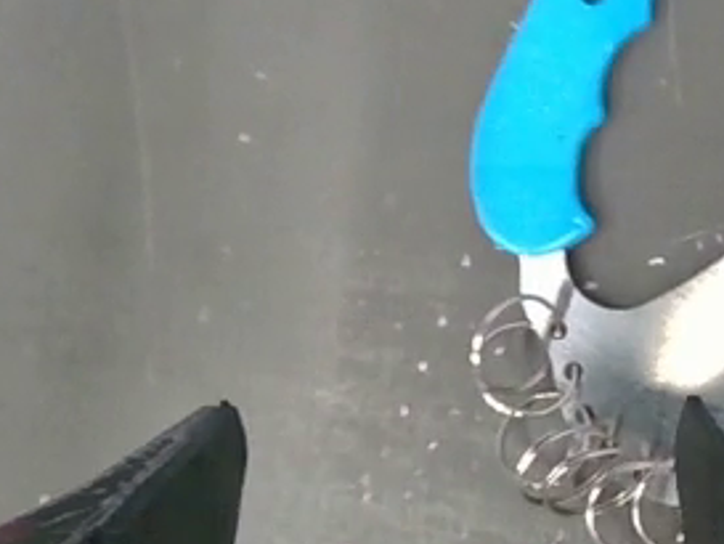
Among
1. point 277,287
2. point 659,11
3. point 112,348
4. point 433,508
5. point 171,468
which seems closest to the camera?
point 171,468

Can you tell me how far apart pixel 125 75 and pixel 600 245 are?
146 mm

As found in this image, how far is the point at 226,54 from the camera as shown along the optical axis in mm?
281

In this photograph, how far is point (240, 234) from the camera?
27.7 centimetres

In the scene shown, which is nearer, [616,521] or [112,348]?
[616,521]

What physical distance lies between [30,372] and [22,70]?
0.291 feet

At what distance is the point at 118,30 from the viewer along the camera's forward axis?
0.300 meters

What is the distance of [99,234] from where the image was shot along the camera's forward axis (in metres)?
0.302

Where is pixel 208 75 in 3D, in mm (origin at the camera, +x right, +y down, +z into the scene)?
(-40, -52, 284)

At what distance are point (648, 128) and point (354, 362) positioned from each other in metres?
0.091

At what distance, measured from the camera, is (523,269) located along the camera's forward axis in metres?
0.235

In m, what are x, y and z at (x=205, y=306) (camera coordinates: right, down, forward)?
(-0.041, 0.009, 0.282)

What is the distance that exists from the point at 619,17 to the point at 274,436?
0.438ft

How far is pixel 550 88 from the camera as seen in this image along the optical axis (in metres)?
0.232

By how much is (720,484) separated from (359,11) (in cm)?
17.1

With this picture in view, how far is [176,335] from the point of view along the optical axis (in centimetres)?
28.7

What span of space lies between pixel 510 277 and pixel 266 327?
6.9 centimetres

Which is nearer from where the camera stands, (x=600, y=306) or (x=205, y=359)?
(x=600, y=306)

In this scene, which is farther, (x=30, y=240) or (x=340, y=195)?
(x=30, y=240)

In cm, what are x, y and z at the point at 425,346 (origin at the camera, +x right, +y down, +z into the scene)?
(1.6, 1.8, 24.9)

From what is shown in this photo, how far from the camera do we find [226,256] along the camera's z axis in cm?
27.9

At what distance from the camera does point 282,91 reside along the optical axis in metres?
0.272

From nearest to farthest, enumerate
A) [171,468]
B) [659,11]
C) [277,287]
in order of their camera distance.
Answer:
[171,468]
[659,11]
[277,287]
